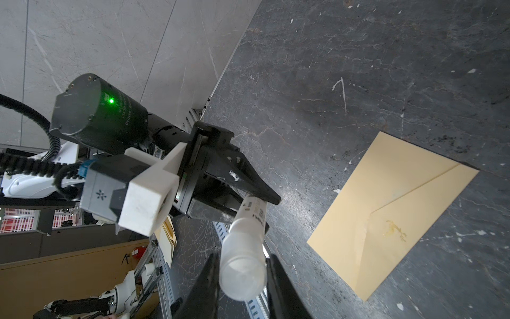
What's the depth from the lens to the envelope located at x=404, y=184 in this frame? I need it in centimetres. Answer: 25.4cm
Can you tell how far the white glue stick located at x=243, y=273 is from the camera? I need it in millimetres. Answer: 89mm
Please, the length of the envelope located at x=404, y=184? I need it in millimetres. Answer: 218mm
